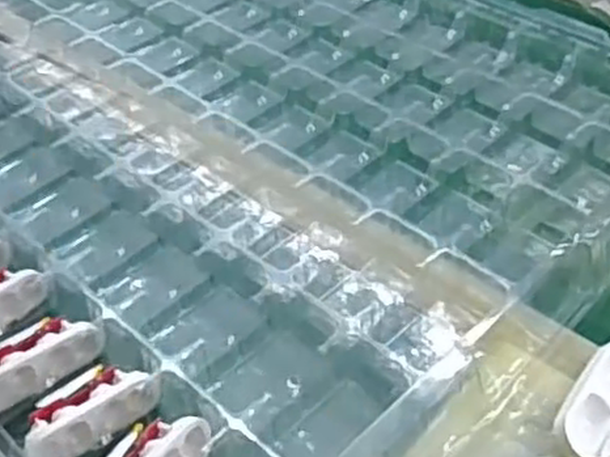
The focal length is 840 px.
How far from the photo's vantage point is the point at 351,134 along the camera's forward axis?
0.541 metres

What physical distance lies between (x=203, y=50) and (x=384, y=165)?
185mm

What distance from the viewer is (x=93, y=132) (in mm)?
512

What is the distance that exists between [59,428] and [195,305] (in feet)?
0.324

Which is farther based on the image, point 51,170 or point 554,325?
point 51,170

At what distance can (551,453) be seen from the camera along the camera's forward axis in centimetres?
36.9

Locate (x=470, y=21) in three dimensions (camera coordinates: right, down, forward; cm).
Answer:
(12.2, -15.2, 61.2)

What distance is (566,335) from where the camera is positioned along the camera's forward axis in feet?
1.360

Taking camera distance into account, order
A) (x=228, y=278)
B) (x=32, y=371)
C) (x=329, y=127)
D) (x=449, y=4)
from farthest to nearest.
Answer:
(x=449, y=4), (x=329, y=127), (x=228, y=278), (x=32, y=371)

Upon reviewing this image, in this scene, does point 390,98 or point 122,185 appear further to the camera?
point 390,98

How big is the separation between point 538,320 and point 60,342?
0.762 feet

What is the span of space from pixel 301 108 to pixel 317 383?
224 mm

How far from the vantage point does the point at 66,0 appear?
65.3cm

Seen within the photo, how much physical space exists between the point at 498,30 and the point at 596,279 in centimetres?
24.0

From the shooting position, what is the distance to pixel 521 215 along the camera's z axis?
47.5 cm

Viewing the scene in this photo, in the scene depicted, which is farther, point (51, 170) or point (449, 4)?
point (449, 4)

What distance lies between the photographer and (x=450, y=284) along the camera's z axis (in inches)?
17.61

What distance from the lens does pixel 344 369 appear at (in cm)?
40.0

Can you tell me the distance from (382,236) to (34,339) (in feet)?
0.617

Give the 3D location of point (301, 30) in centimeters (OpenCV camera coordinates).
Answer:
(-0.2, -14.8, 62.0)

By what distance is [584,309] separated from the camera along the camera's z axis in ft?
1.415

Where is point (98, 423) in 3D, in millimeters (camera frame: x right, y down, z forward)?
(-90, 85, 372)

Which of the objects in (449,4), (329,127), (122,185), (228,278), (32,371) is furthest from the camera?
(449,4)
